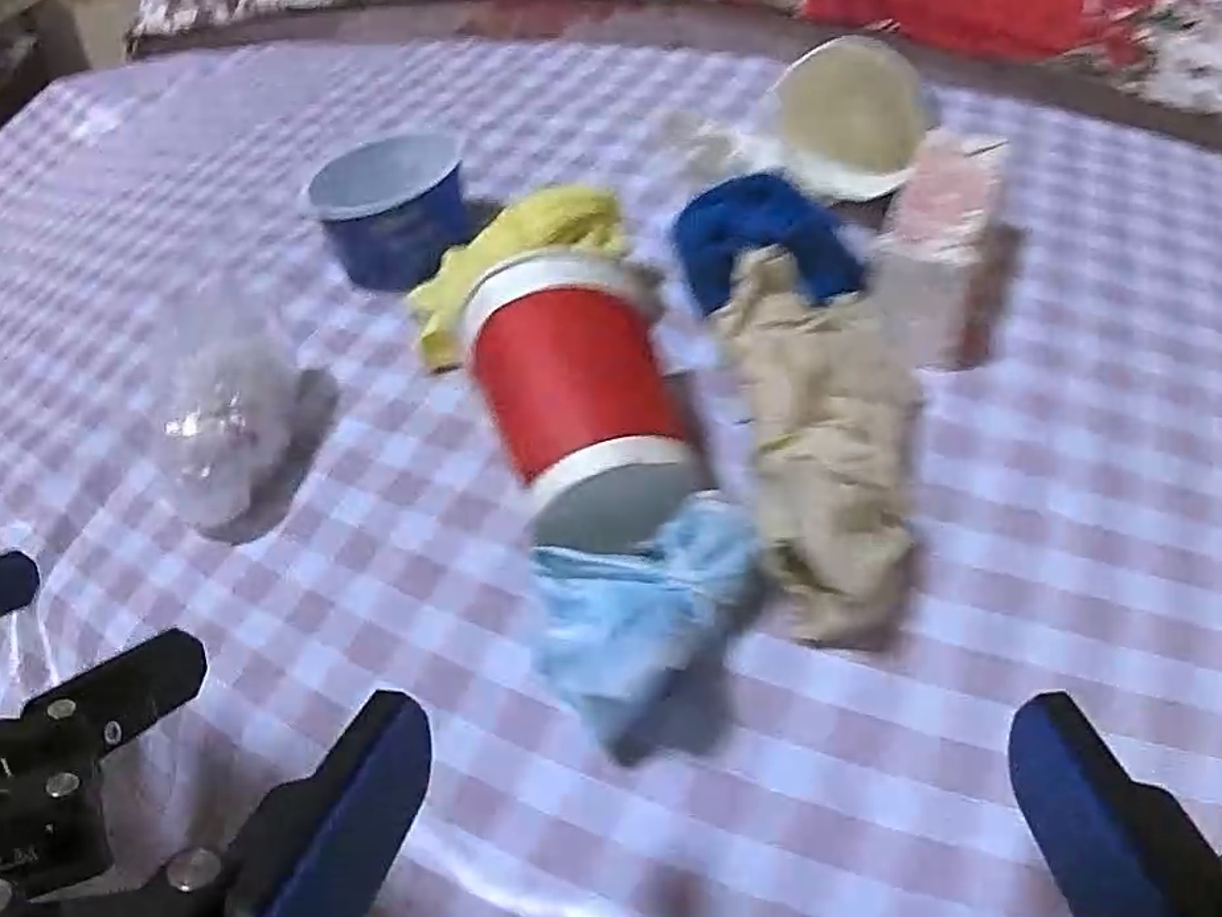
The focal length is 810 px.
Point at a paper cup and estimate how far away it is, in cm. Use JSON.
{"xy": [557, 346], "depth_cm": 22.7}
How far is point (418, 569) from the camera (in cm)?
25.1
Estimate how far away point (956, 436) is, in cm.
27.5
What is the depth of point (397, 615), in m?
0.240
